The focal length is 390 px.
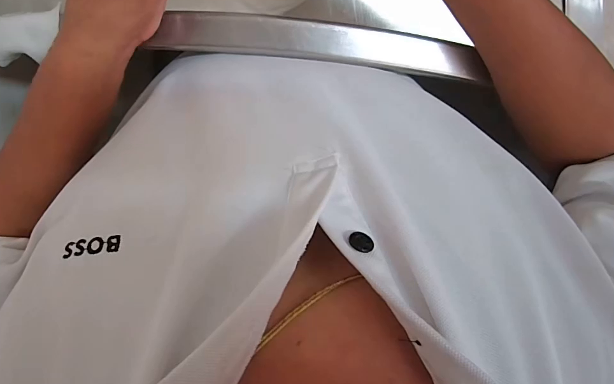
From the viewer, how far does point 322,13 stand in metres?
0.401

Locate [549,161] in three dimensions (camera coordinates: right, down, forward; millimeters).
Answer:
(188, -19, 257)

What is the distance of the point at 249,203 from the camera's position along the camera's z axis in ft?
0.569

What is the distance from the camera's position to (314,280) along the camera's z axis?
164 mm

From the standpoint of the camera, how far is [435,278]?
6.01 inches

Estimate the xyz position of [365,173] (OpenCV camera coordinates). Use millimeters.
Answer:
(28, -9, 186)

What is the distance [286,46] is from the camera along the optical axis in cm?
28.3

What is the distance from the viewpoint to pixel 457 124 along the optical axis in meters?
0.241

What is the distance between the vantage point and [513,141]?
0.298 metres

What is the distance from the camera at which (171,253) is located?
0.153 metres

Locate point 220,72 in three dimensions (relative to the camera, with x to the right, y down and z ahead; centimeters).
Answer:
(-5.9, -8.3, 25.8)

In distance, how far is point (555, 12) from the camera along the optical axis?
0.665ft
